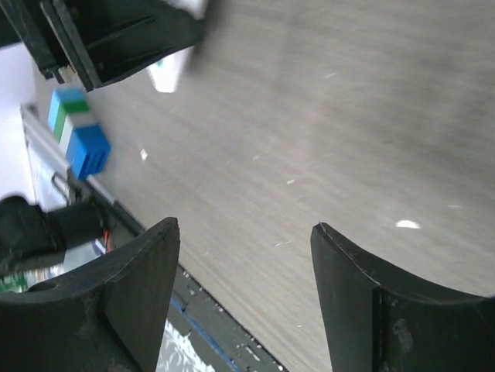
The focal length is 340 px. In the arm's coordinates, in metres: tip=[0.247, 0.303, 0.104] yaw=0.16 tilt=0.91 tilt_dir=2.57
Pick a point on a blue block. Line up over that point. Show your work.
Blue block: at (89, 147)
Where the gripper would land: (344, 181)
Offset right in the picture ≈ -0.322 m
Offset up in the picture ≈ -0.022 m, after correcting for the viewing angle (in raw pixels, the point is above the landing spot)
Picture right, in the arm's axes = (cos(yaw), sin(yaw)) = (cos(0.16), sin(0.16)) = (0.987, 0.159)
Picture up, in the arm's axes = (-sin(yaw), cos(yaw)) = (-0.159, 0.987)
Move = offset right × picture right + offset up × picture up = -0.322 × (0.987, 0.159) + (-0.022) × (-0.159, 0.987) = (-0.314, -0.073) m
New position = tip + move = (0.247, 0.303) + (-0.314, -0.073) = (-0.067, 0.230) m
Length of the move = √((-0.314)² + (-0.073)²) = 0.322 m
Already lined up (within 0.02 m)? 0.322 ≥ 0.02, so no
